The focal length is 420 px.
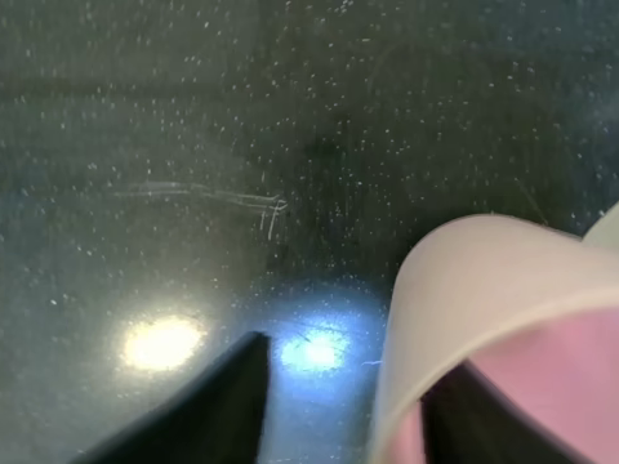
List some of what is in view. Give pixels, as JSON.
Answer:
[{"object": "pink cup", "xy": [540, 321]}]

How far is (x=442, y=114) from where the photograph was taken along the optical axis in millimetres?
155

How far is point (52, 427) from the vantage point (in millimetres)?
156

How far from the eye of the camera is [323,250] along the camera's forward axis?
156 millimetres

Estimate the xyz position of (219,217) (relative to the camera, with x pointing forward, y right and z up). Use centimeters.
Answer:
(15.3, -3.2, 0.5)

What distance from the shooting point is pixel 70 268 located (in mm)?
151

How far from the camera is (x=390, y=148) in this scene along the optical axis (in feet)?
0.51

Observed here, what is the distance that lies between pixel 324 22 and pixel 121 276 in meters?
0.12

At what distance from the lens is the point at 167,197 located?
15.1 centimetres

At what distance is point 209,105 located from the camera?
0.15 m

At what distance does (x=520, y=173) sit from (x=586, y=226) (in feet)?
0.12

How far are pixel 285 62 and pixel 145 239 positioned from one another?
0.266ft

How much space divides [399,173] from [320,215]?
33 mm

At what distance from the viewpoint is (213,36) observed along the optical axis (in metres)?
0.15

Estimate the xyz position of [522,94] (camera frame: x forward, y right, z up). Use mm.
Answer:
(156, 82, 53)
